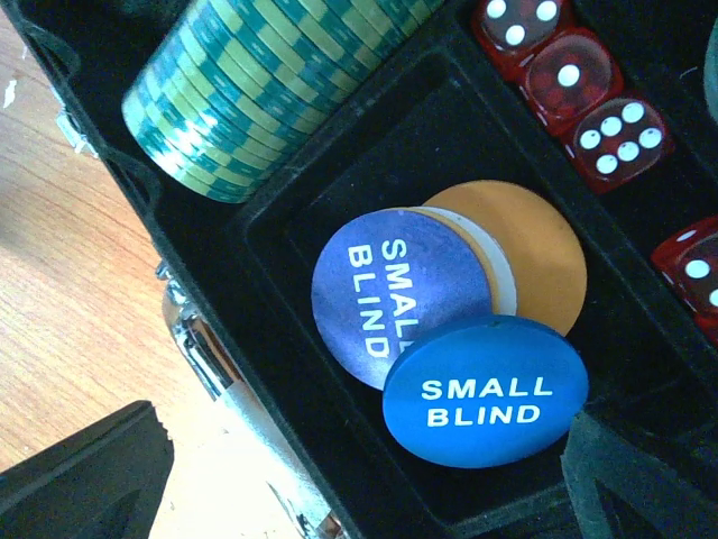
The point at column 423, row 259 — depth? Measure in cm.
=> ~10.5 centimeters.
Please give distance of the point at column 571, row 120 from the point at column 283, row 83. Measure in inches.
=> ~2.4 inches.
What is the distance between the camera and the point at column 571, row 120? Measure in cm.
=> ~8.9 centimeters.
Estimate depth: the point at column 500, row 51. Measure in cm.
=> ~9.1 centimeters.
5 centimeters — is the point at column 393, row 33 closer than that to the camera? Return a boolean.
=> False
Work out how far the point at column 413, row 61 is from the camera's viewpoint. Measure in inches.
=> ~3.8 inches.
